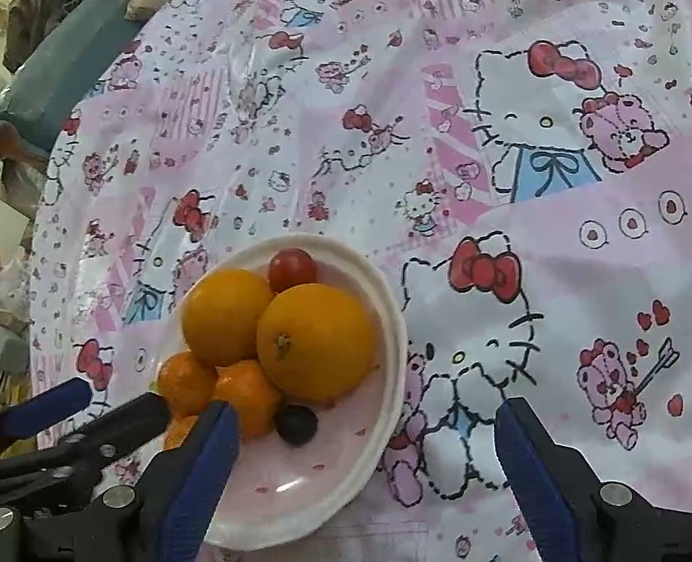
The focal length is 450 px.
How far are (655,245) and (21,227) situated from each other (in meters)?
2.944

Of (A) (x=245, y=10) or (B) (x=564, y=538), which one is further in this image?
(A) (x=245, y=10)

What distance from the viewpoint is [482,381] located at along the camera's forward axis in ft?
0.653

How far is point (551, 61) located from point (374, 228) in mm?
168

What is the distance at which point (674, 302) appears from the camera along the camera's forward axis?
0.166 metres

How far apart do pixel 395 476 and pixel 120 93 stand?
0.538m

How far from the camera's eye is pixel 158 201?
0.420 meters

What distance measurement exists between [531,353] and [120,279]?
0.355 meters

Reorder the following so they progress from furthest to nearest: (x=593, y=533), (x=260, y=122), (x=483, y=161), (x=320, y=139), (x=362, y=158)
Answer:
(x=260, y=122)
(x=320, y=139)
(x=362, y=158)
(x=483, y=161)
(x=593, y=533)

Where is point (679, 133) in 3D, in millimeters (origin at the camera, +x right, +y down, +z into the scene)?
(175, -80, 181)

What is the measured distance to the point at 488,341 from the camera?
0.683ft

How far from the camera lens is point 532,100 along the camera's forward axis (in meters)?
0.254

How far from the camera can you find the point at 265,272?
30.3 centimetres

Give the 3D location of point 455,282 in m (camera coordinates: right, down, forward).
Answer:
(0.057, 0.000, 0.232)

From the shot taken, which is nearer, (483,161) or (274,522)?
(274,522)

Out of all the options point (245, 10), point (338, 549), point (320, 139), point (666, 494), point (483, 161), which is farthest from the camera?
point (245, 10)

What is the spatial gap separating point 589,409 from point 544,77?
0.209 metres

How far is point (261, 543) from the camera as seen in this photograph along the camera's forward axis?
0.196 m

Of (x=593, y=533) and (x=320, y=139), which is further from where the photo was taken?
(x=320, y=139)

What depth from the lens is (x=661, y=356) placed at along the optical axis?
0.539ft

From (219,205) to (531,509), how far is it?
0.339 meters

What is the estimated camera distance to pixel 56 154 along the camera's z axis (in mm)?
464

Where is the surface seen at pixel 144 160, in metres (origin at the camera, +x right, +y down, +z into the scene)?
(-0.228, -0.135, 0.459)
